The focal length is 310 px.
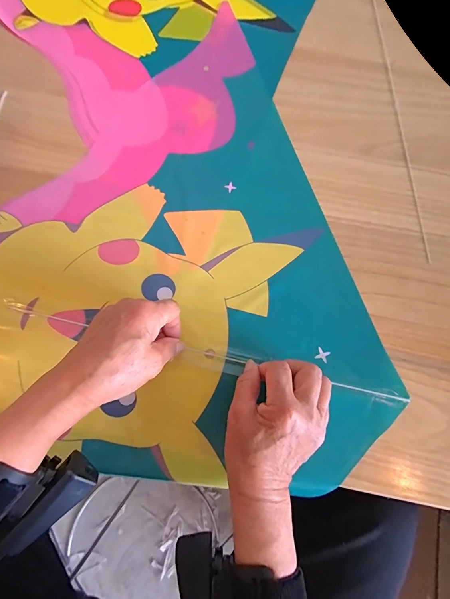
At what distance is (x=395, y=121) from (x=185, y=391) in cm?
42.2

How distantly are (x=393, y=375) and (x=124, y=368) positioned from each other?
0.266 meters

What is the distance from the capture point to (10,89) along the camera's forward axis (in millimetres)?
389

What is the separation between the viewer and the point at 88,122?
14.97 inches

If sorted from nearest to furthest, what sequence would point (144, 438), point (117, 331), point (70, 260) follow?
point (117, 331)
point (144, 438)
point (70, 260)

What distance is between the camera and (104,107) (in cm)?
38.1

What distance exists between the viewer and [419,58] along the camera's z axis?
1.349ft

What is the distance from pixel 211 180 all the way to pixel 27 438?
11.99 inches

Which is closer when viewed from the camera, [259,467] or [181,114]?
[259,467]

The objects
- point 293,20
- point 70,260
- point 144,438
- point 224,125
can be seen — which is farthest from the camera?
point 293,20

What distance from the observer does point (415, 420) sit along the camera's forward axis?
313 millimetres

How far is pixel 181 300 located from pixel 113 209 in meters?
0.137

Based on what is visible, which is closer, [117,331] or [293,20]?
[117,331]

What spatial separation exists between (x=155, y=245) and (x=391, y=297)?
0.270m

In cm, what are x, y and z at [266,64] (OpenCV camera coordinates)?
(5.6, -31.5, 40.0)

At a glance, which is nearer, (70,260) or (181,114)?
(70,260)

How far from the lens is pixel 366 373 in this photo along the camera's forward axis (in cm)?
32.0

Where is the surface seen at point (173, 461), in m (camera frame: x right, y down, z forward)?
(-0.051, 0.159, 0.307)

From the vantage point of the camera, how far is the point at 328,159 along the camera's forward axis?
0.376 metres

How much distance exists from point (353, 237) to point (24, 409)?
35.3 cm

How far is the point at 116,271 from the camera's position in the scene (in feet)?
1.123

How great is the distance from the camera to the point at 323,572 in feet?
0.983

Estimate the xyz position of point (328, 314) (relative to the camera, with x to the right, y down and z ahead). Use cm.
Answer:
(11.4, 1.6, 33.6)
